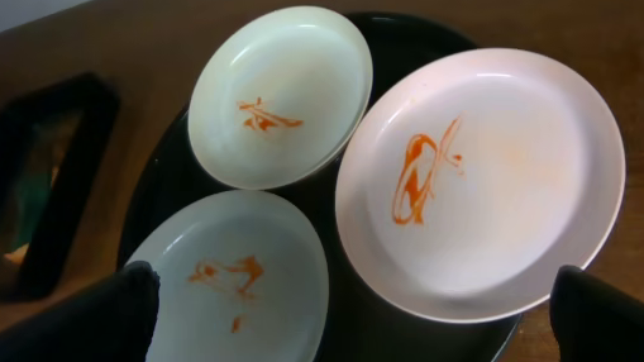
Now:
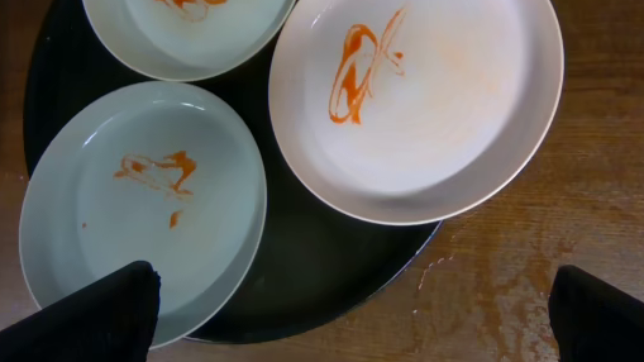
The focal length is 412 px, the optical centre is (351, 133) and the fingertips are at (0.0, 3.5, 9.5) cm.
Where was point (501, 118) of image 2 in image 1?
[567, 211]
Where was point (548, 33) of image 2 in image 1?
[603, 127]
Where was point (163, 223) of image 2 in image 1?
[225, 328]
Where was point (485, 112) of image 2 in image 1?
[548, 206]
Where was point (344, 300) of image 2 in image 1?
out of view
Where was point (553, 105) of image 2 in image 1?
[618, 195]
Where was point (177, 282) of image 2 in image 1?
out of view
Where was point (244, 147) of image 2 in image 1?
[311, 251]
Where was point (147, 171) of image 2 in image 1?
[217, 275]
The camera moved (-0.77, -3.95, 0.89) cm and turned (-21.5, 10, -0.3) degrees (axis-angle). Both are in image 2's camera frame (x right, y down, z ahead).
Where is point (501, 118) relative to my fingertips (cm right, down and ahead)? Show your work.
Match in image 1: (567, 211)
Lens distortion: small
Without the rotation = (567, 211) rotated by (21.5, -10, 0.3) degrees = (482, 55)
Shift in y = 55 - 118 = -63 px
Pixels from centre = 55 - 133 = -78 px
Depth = (focal length × move down - pixels from centre × move ahead) / shift = (412 × (-3.95) - (-78) × 0.89) / (-63) = (-1627.4 - (-69.42)) / (-63) = -1557.98 / (-63) = 24.7 cm
Right of the camera = (x - centre x) × depth / focal length = (501 - 351) × 24.7 / 412 = 9.0 cm
Down from the camera = (y - centre y) × depth / focal length = (118 - 133) × 24.7 / 412 = -0.9 cm
Offset = (right, down, depth) - fingertips = (9.0, -0.9, 24.7) - (0.0, 3.5, 9.5) = (9.0, -4.4, 15.2) cm
If I closed now, would that point be between the fingertips? no
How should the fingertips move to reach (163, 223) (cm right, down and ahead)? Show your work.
Match in image 1: (225, 328)
Lens distortion: small
Without the rotation = (225, 328) rotated by (21.5, -10, 0.3) degrees = (157, 166)
Shift in y = 166 - 223 = -57 px
Pixels from centre = 166 - 133 = 33 px
Depth = (focal length × move down - pixels from centre × move ahead) / shift = (412 × (-3.95) - 33 × 0.89) / (-57) = (-1627.4 - 29.37) / (-57) = -1656.77 / (-57) = 29.1 cm
Right of the camera = (x - centre x) × depth / focal length = (163 - 351) × 29.1 / 412 = -13.3 cm
Down from the camera = (y - centre y) × depth / focal length = (223 - 133) × 29.1 / 412 = 6.4 cm
Offset = (right, down, depth) - fingertips = (-13.3, 6.4, 29.1) - (0.0, 3.5, 9.5) = (-13.3, 2.9, 19.6) cm
If I closed now, would that point be between the fingertips? no
